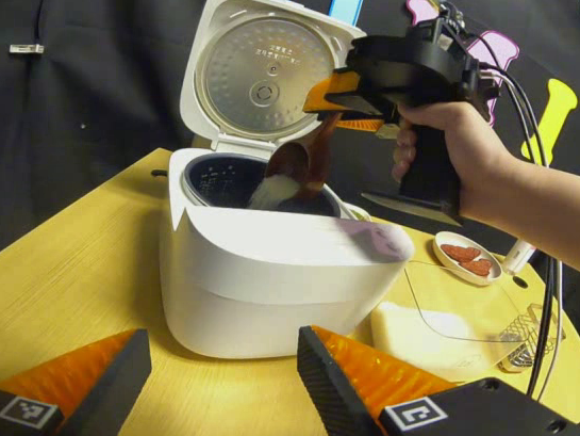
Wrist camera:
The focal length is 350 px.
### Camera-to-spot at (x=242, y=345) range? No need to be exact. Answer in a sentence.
Measured from the camera, the spot at (x=242, y=345) is 31 centimeters away.

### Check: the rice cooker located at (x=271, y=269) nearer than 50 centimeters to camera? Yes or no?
yes

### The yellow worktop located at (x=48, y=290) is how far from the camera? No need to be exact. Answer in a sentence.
The picture puts the yellow worktop located at (x=48, y=290) at a depth of 32 centimeters.

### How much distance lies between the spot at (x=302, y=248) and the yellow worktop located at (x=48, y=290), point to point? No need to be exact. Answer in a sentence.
The distance separating the spot at (x=302, y=248) and the yellow worktop located at (x=48, y=290) is roughly 30 centimeters.

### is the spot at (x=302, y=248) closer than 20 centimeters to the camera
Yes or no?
no

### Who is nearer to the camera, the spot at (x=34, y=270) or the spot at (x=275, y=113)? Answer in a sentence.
Weighing the spot at (x=34, y=270) against the spot at (x=275, y=113) for camera distance, the nearer is the spot at (x=34, y=270).

